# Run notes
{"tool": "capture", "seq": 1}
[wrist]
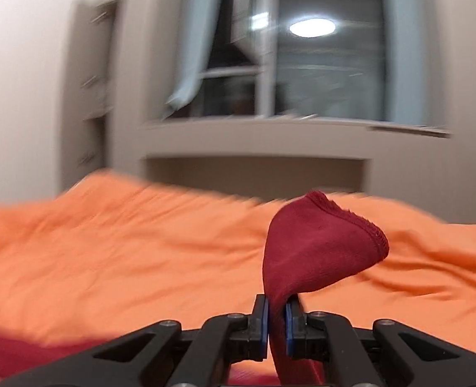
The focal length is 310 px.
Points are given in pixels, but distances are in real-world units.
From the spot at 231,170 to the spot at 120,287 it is 1.38 m.
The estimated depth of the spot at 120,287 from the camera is 0.57 m.
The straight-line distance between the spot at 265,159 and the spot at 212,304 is 1.37 m.
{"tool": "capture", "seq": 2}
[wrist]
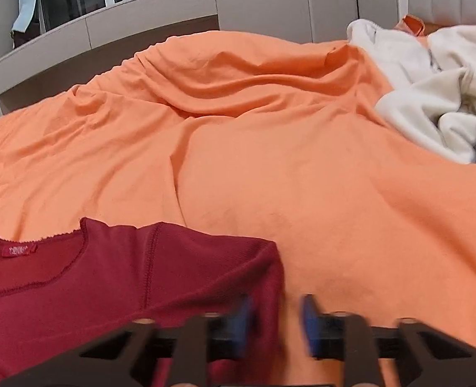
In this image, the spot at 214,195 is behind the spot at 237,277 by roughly 0.08 m.
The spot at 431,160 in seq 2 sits 0.23 m from the camera.
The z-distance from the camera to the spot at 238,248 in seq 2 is 0.19 m.
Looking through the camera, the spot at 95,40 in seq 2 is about 1.34 m away.
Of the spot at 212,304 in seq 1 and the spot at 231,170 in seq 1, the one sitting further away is the spot at 231,170 in seq 1.
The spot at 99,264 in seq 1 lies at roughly 0.70 m from the camera.
